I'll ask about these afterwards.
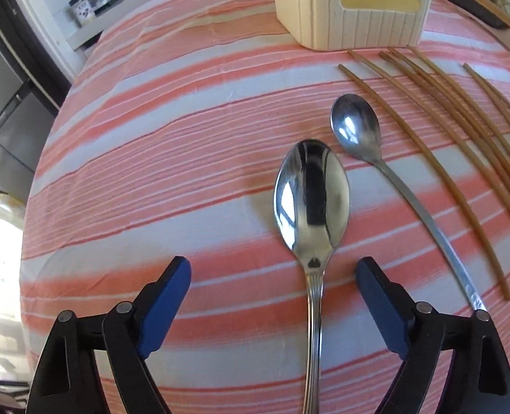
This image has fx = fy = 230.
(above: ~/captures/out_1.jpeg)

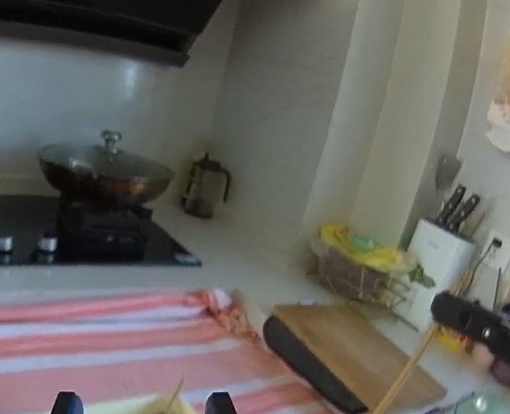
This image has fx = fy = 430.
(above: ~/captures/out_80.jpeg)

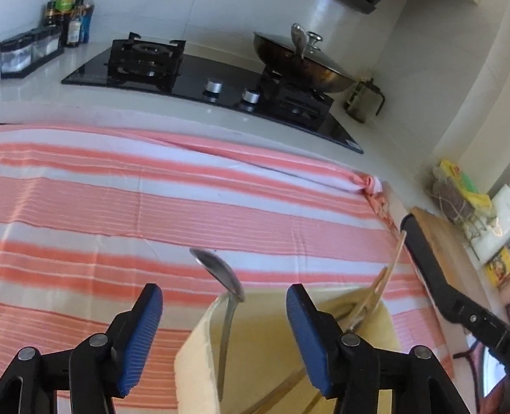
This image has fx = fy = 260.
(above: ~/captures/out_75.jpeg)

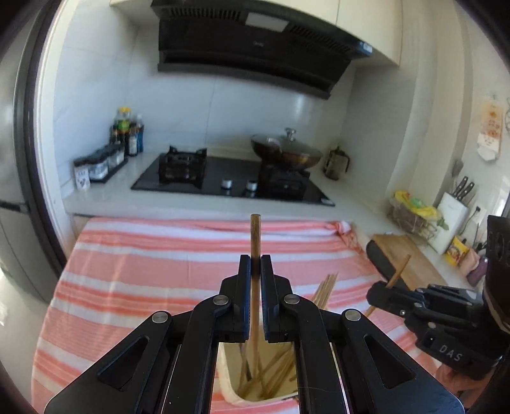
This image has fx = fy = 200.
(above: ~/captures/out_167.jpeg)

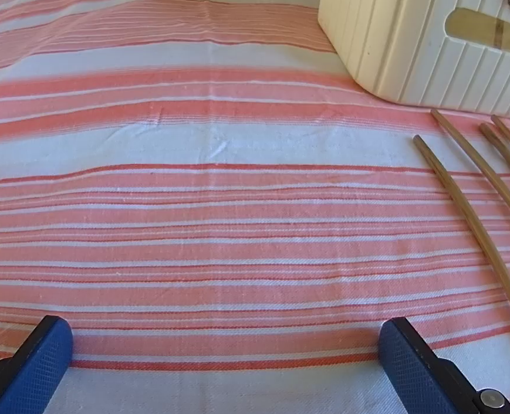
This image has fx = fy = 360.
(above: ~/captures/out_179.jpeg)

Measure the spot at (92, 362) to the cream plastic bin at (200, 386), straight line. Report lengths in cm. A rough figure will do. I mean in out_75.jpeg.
9 centimeters or so.
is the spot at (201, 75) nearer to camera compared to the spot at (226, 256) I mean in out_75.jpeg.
no
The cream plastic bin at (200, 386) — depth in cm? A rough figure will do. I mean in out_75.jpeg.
I'd estimate 12 centimeters.
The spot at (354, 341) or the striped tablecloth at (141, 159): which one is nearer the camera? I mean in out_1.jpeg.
The spot at (354, 341) is in front.
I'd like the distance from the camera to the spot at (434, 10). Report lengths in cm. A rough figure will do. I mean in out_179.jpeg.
Roughly 14 centimeters from the viewpoint.
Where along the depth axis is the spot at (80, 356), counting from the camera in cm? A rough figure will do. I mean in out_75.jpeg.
Estimated at 5 centimeters.
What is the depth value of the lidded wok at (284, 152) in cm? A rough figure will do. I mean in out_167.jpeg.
The lidded wok at (284, 152) sits about 67 centimeters away.
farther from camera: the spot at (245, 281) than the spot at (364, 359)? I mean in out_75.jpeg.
yes
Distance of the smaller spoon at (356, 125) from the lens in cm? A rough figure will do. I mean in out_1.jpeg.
The depth is 12 centimeters.
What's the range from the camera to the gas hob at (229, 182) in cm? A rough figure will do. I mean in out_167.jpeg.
Its depth is about 66 centimeters.
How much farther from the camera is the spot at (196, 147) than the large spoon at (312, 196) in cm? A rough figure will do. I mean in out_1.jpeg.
About 5 centimeters.
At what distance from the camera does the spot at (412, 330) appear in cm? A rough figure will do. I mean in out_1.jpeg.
Its depth is about 6 centimeters.
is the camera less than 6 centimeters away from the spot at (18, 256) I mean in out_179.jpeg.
no
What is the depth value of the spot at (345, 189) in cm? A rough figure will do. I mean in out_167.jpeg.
The spot at (345, 189) sits about 96 centimeters away.
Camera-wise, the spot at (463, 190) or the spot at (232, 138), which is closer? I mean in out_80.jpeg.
The spot at (463, 190) is nearer the lens.
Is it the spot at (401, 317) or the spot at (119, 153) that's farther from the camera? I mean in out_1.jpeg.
It's the spot at (119, 153).
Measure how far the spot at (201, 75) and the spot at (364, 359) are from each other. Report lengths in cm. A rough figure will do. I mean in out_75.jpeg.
My estimate is 72 centimeters.
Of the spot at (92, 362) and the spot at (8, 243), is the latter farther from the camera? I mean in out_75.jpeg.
yes
